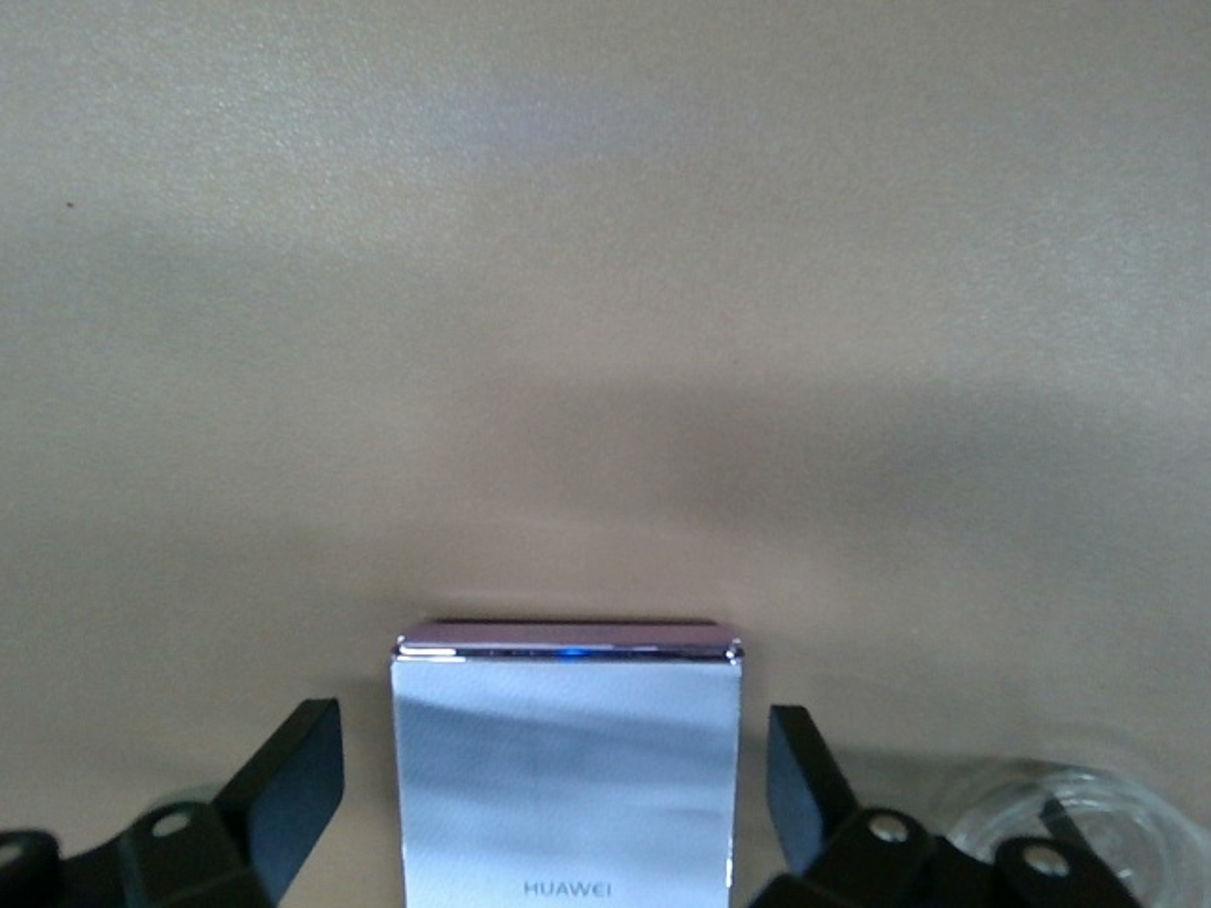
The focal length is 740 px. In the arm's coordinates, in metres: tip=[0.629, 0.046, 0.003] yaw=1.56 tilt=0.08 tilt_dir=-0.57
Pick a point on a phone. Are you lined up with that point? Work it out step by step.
Phone: pixel (564, 759)
Where the gripper would land: (562, 723)
Gap right in the image ≈ 0.001 m
Gap up in the image ≈ -0.005 m
Image right, in the arm's axes = (cos(yaw), sin(yaw)) = (cos(1.56), sin(1.56)) = (0.011, 1.000)
Image up, in the arm's axes = (-sin(yaw), cos(yaw)) = (-1.000, 0.011)
Move = gap right × image right + gap up × image up = 0.001 × (0.011, 1.000) + (-0.005) × (-1.000, 0.011) = (0.005, 0.001) m
New position = tip + move = (0.629, 0.046) + (0.005, 0.001) = (0.634, 0.047) m
Length of the move = √(0.005² + 0.001²) = 0.005 m
Lined up (within 0.02 m)? 0.005 < 0.02, so yes
